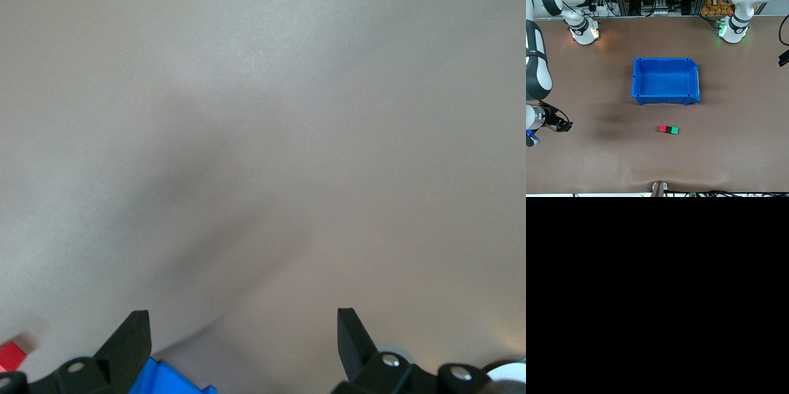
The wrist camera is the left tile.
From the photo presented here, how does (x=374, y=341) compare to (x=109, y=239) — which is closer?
(x=109, y=239)

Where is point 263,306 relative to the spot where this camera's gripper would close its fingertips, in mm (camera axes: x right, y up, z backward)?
(8, -113, -342)

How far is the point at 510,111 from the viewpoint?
0.440m

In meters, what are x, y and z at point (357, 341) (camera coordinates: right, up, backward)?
(0.034, -0.053, -0.118)

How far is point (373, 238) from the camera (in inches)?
19.10

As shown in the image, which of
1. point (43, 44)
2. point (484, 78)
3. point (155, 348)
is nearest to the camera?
point (43, 44)

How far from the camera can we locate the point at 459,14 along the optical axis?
0.391m

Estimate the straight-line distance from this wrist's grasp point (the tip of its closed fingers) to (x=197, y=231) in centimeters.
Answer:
29.9

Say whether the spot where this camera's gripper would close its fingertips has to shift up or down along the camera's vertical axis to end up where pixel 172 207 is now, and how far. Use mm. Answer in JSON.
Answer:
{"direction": "up", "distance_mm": 47}

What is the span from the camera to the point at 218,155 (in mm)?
418

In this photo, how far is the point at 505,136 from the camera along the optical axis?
45.2 centimetres

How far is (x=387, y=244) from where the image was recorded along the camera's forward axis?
19.36 inches

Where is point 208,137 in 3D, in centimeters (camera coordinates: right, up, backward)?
(-7.2, 7.8, -40.8)

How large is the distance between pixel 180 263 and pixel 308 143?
250 mm

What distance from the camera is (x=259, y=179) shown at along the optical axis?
43.5 centimetres

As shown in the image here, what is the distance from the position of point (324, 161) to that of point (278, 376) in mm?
391

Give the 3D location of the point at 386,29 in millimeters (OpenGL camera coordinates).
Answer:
(150, 208, -387)

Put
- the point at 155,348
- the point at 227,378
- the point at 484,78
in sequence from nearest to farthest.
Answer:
1. the point at 484,78
2. the point at 155,348
3. the point at 227,378

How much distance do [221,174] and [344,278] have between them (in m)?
0.257

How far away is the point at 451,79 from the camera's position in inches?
16.40

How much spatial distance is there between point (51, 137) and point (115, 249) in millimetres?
166

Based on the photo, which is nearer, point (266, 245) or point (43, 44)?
point (43, 44)

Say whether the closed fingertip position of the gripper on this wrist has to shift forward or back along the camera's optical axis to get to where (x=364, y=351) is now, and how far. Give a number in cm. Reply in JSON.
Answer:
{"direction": "back", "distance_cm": 5.1}

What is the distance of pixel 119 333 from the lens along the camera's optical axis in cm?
12.3

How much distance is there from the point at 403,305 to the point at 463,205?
0.626 ft

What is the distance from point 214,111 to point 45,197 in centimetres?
24.9

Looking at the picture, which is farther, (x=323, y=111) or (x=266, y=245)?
(x=266, y=245)
